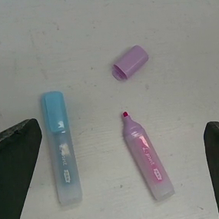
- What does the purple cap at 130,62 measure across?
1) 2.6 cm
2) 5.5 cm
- 1)
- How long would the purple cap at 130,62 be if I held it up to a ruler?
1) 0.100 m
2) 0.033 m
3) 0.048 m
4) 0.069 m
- 3)
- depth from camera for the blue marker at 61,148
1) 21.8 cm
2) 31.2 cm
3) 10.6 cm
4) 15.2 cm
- 2)
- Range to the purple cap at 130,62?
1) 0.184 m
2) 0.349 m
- 2)
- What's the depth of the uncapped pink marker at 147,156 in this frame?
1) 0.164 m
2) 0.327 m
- 2)
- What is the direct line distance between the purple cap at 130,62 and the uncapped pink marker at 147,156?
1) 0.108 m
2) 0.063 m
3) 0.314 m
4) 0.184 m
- 1)
